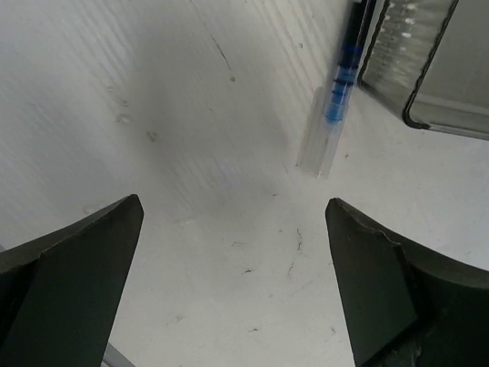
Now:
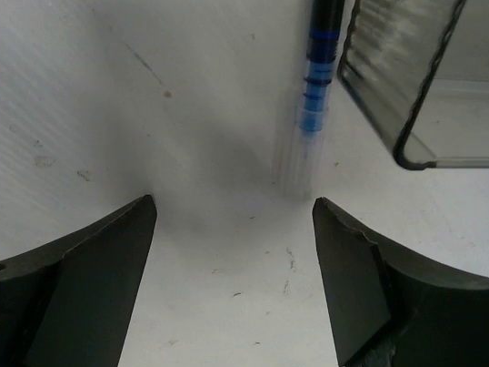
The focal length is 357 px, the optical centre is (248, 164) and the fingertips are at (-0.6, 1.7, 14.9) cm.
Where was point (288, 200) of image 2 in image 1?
[305, 182]
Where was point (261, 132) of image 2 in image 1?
[296, 117]
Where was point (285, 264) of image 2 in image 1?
[294, 245]
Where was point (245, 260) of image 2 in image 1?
[261, 237]
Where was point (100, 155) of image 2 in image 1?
[169, 120]
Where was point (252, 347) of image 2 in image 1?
[250, 334]
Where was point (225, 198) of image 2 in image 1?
[256, 173]
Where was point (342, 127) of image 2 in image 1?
[355, 124]
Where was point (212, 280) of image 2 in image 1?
[229, 254]
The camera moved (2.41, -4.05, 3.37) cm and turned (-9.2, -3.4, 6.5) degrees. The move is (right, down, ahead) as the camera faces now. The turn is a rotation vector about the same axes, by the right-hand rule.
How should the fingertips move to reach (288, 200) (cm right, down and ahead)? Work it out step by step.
Match in image 1: (305, 182)
Lens distortion: small
Without the rotation = (305, 182) rotated by (9.2, 3.4, -6.5) degrees = (326, 117)
Disparity in y = 117 − 200 = -83 px
Pixels from centre = 117 − 164 = -47 px
Depth = (focal length × move down − pixels from centre × move ahead) ÷ disparity = (357 × (-4.05) − (-47) × 3.37) ÷ (-83) = (-1445.85 − (-158.39)) ÷ (-83) = -1287.46 ÷ (-83) = 15.5 cm
Right of the camera = (x − centre x) × depth ÷ focal length = (288 − 248) × 15.5 ÷ 357 = 1.7 cm
Down from the camera = (y − centre y) × depth ÷ focal length = (200 − 164) × 15.5 ÷ 357 = 1.6 cm
Offset = (right, down, depth) − fingertips = (1.7, 1.6, 15.5) − (-0.6, 1.7, 14.9) = (2.3, -0.1, 0.6) cm
Between the fingers? maybe
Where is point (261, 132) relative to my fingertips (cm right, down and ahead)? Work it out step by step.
Match in image 1: (296, 117)
Lens distortion: small
Without the rotation = (296, 117) rotated by (9.2, 3.4, -6.5) degrees = (311, 50)
Disparity in y = 50 − 132 = -82 px
Pixels from centre = 50 − 164 = -114 px
Depth = (focal length × move down − pixels from centre × move ahead) ÷ disparity = (357 × (-4.05) − (-114) × 3.37) ÷ (-82) = (-1445.85 − (-384.18)) ÷ (-82) = -1061.67 ÷ (-82) = 12.9 cm
Right of the camera = (x − centre x) × depth ÷ focal length = (261 − 248) × 12.9 ÷ 357 = 0.5 cm
Down from the camera = (y − centre y) × depth ÷ focal length = (132 − 164) × 12.9 ÷ 357 = -1.2 cm
Offset = (right, down, depth) − fingertips = (0.5, -1.2, 12.9) − (-0.6, 1.7, 14.9) = (1.1, -2.9, -2.0) cm
Between the fingers? no
